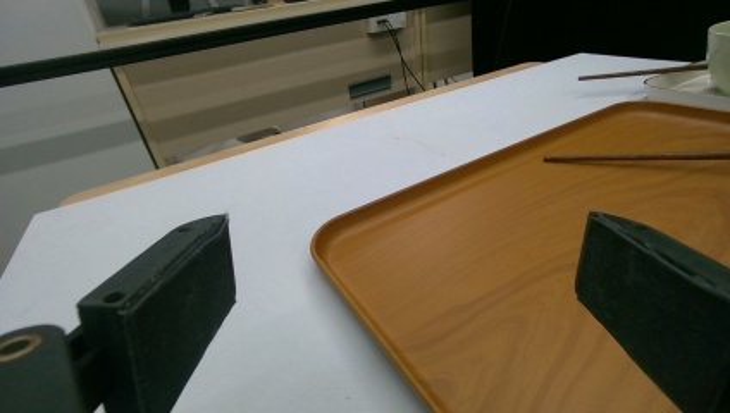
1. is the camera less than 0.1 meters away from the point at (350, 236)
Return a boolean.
false
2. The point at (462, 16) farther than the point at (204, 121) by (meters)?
0.309
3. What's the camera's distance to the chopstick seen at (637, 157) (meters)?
0.290
